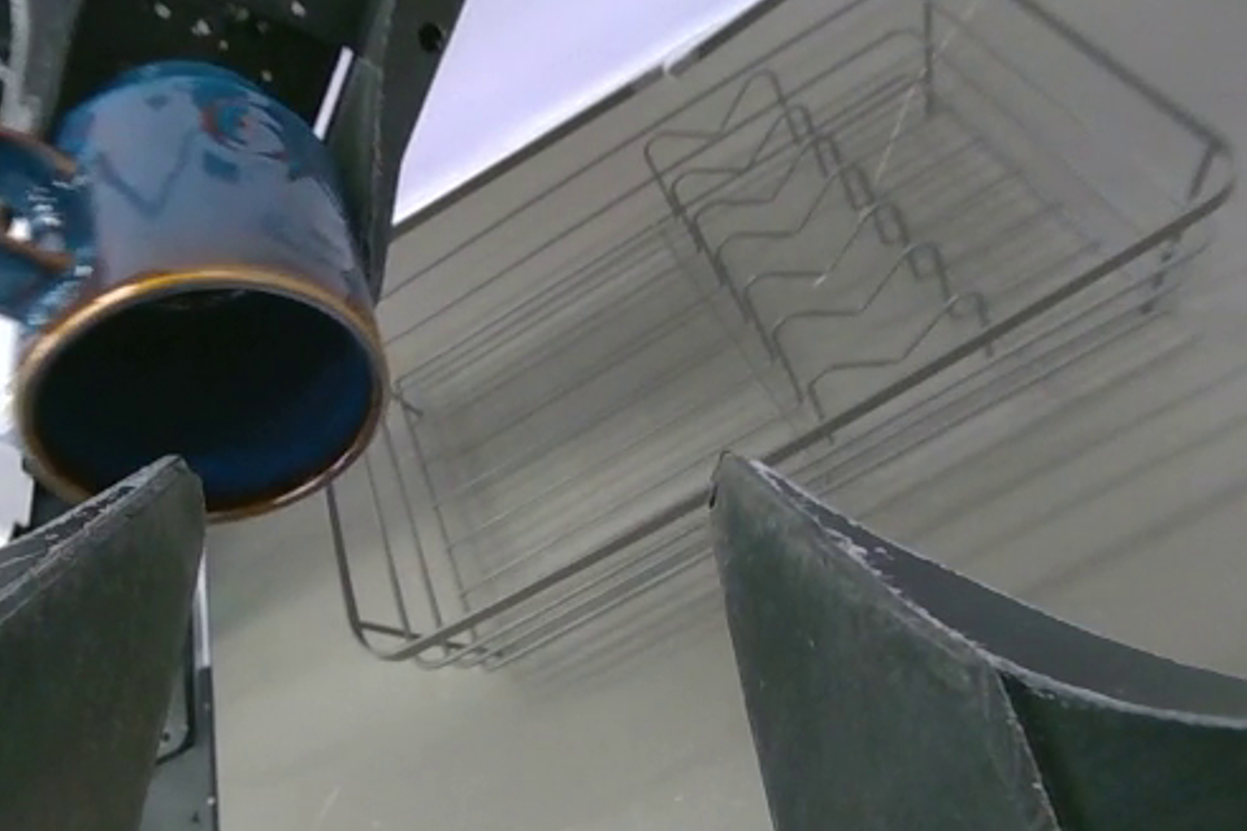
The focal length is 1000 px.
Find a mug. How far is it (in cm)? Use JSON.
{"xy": [163, 247], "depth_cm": 15.6}
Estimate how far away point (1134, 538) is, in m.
0.414
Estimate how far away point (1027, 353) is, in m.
0.478
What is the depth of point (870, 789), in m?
0.090
